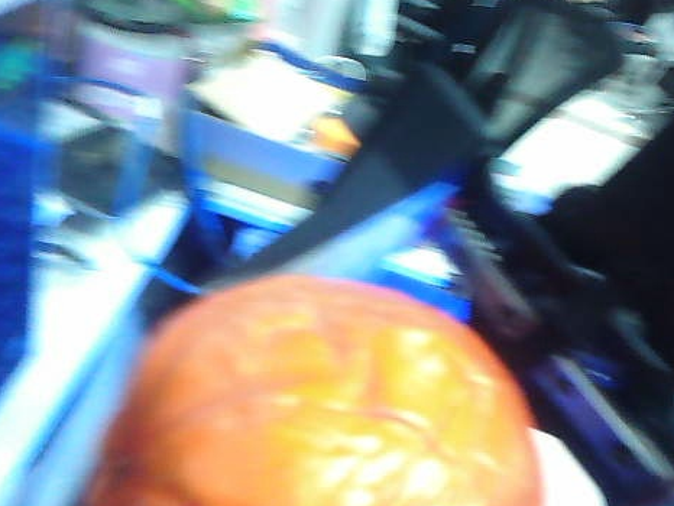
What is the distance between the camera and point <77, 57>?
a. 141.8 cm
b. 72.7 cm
b. 72.7 cm
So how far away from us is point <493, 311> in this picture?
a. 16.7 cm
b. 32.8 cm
a. 16.7 cm
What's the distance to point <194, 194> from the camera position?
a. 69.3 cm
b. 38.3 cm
a. 69.3 cm
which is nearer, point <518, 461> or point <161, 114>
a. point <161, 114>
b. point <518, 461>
b. point <518, 461>
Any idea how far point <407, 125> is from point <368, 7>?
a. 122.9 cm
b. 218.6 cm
b. 218.6 cm
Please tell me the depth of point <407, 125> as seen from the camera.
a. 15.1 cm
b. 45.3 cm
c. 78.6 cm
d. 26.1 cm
a. 15.1 cm
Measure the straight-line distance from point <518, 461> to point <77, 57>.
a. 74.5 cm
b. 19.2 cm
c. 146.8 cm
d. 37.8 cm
a. 74.5 cm
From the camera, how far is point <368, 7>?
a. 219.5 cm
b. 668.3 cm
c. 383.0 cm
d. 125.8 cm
a. 219.5 cm
